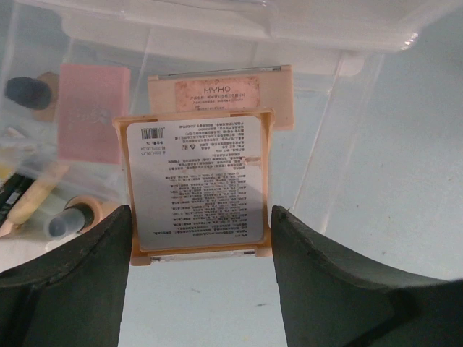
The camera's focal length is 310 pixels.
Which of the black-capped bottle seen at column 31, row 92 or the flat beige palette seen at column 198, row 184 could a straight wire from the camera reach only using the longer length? The black-capped bottle.
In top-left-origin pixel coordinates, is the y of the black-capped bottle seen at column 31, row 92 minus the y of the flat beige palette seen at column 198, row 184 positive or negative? Negative.
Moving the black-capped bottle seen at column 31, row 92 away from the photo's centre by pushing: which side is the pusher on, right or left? Right.
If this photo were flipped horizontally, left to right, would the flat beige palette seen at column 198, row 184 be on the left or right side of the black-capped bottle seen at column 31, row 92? Left.
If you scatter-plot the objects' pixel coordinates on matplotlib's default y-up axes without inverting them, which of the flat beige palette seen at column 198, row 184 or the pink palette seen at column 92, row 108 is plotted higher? The flat beige palette.
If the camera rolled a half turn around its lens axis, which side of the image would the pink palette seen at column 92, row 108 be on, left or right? Right.
